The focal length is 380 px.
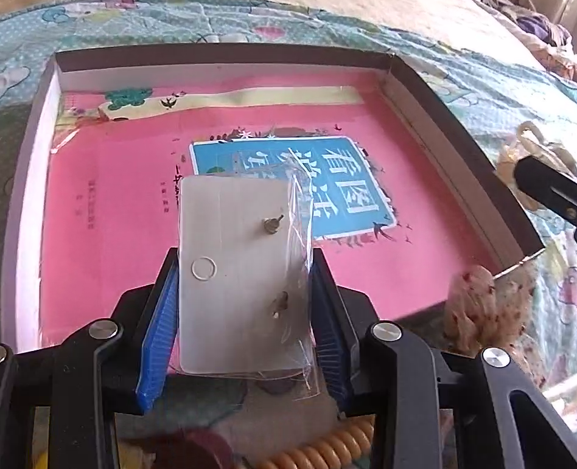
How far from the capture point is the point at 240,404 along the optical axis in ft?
0.51

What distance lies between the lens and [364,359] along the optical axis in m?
0.08

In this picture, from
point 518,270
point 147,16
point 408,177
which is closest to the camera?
point 518,270

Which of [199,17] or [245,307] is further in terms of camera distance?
[199,17]

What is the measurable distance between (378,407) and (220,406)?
0.10 m

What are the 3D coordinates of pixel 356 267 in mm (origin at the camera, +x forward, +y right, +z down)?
(215, 39, 20)

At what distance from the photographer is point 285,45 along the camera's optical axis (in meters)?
0.28

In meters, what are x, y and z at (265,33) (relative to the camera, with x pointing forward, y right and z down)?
(0.351, -0.021, -0.208)

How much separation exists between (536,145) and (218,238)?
0.17 meters

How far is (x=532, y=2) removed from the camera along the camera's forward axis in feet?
4.18

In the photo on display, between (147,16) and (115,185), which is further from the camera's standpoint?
(147,16)

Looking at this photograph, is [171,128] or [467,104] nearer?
[171,128]

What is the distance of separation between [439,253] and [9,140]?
11.86 inches

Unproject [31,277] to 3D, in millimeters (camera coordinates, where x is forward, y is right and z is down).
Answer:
(150, -122, 26)

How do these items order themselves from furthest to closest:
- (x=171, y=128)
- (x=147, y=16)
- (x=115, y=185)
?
(x=147, y=16)
(x=171, y=128)
(x=115, y=185)

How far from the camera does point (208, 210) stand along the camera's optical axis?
11.3 cm

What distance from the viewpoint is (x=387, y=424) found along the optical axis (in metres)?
0.06

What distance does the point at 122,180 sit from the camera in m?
0.21

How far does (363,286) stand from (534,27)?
1536mm

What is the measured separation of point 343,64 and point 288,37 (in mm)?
92

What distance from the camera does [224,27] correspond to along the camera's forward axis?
34.1 centimetres

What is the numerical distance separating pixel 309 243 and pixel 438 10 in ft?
2.29

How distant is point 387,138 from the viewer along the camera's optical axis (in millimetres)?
292
